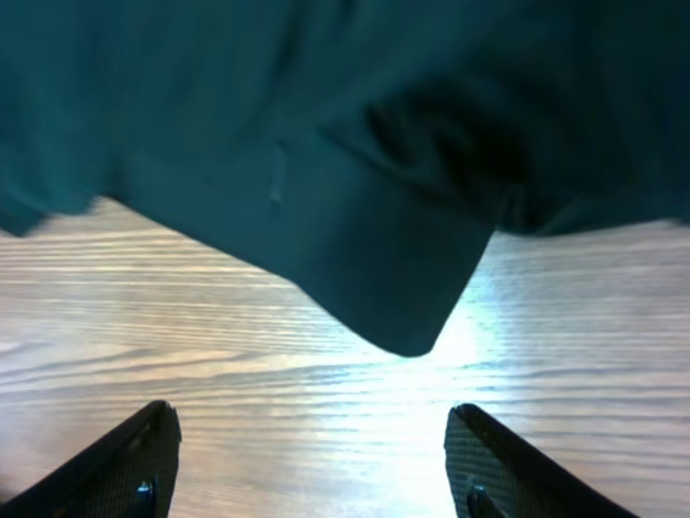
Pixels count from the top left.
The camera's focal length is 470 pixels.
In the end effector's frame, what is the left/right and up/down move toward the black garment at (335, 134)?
Right 0.009 meters and up 0.040 meters

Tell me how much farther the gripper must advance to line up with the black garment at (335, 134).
Roughly 0.105 meters

